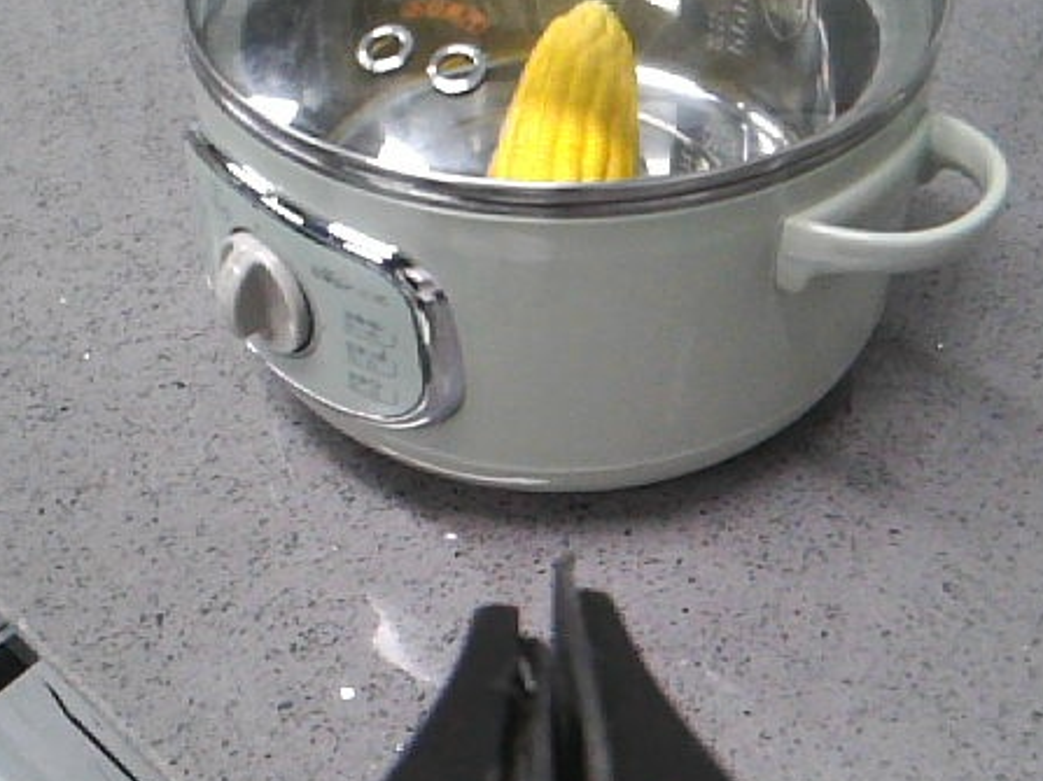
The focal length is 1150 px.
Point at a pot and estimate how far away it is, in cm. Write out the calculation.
Position in the image: (544, 336)
Endpoints: (192, 165), (1004, 165)
Apparent span = 1004 - 192 = 812 px
Real span ≈ 23.3 cm
Distance = focal length × real span / apparent span = 1150 × 23.3 / 812 = 33.0 cm
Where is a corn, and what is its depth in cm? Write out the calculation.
Position in the image: (570, 131)
Endpoints: (516, 90), (635, 90)
Apparent span = 635 - 516 = 119 px
Real span ≈ 4.2 cm
Distance = focal length × real span / apparent span = 1150 × 4.2 / 119 = 40.6 cm
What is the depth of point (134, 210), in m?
0.506
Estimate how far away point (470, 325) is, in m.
0.315
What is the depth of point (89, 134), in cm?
54.7
